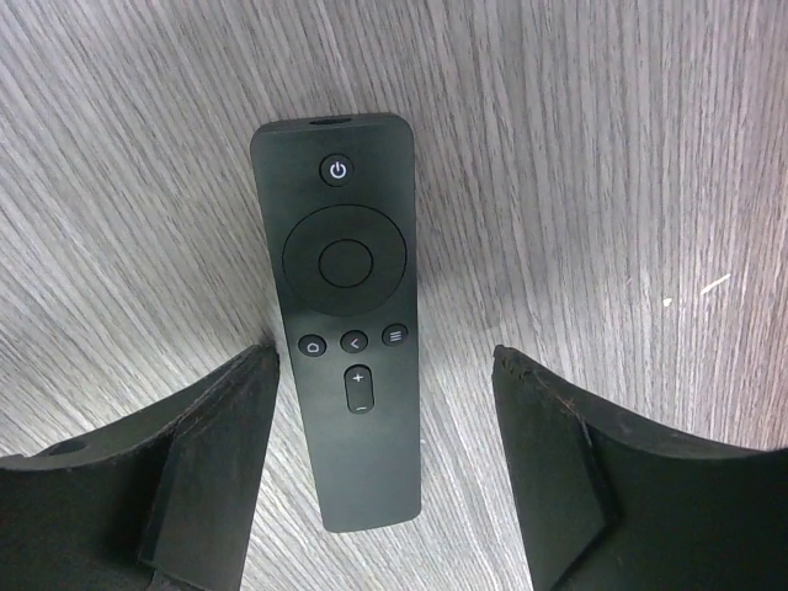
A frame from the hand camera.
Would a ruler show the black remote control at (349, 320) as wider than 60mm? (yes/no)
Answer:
No.
